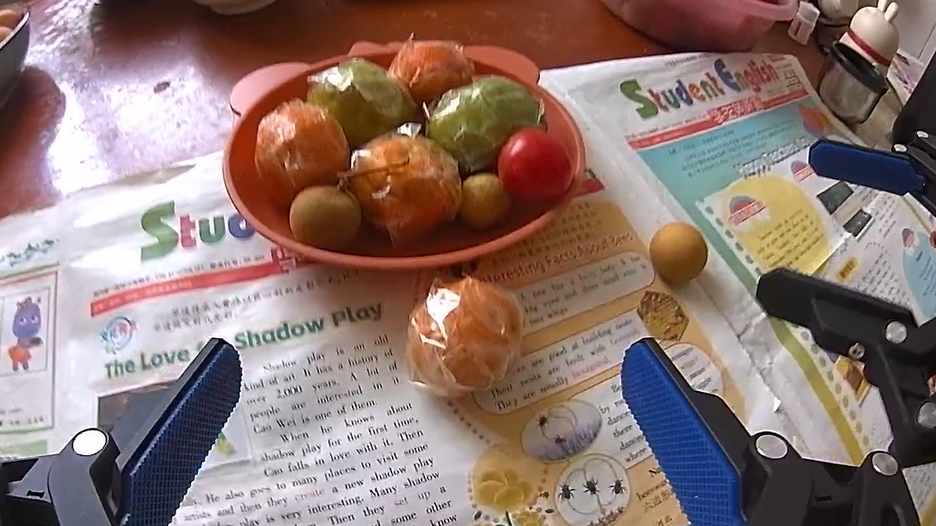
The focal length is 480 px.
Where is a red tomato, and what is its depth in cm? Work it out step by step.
Pixel: (534, 165)
Edge pixels: (497, 164), (572, 164)
Span in the image = 572 - 497 = 75 px
Real span ~ 3.0 cm
Distance from the camera = focal length * real span / span in the image = 480 * 3.0 / 75 = 19.2 cm
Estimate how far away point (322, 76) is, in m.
0.203
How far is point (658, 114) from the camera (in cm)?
26.4
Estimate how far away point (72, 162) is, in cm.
21.9
